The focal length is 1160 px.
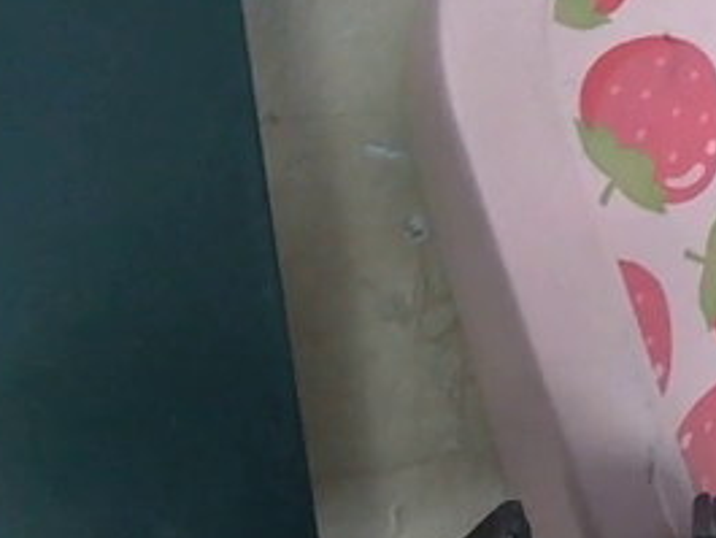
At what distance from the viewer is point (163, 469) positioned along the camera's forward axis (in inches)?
6.29

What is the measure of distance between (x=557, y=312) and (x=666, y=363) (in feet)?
0.055

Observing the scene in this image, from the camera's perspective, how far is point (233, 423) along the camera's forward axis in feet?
0.533

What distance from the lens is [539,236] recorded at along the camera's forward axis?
0.465ft

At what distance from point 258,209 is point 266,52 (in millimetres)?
37

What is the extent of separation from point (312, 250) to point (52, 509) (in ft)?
0.186

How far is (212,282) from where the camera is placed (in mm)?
163

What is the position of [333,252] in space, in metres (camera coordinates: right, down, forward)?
(-0.003, -0.002, 0.193)

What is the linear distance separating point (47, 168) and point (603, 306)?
7.1 centimetres

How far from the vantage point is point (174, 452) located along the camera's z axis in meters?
0.160

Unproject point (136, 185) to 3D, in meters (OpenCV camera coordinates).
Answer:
(-0.027, -0.010, 0.162)

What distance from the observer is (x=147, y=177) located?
0.162 m

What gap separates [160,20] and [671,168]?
69 mm

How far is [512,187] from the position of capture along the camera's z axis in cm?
14.2

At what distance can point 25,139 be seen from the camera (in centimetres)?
15.9

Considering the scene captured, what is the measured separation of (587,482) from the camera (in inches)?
5.57

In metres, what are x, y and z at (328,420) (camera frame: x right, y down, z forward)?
(-0.004, 0.024, 0.191)
